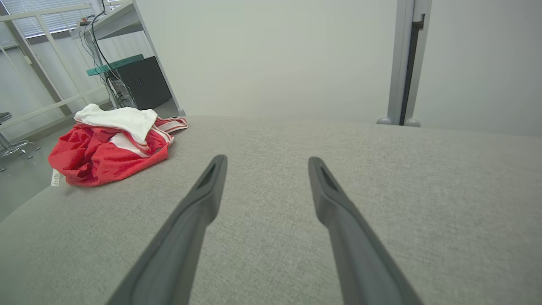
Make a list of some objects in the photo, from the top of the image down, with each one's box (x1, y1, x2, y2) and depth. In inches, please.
1. gray desk: [71, 1, 143, 40]; 43.7 in
2. teal box: [86, 54, 144, 76]; 61.5 in
3. black computer case: [117, 56, 172, 110]; 73.8 in
4. red and white cloth: [48, 104, 188, 187]; 14.1 in
5. gray desk: [0, 117, 542, 305]; 6.9 in

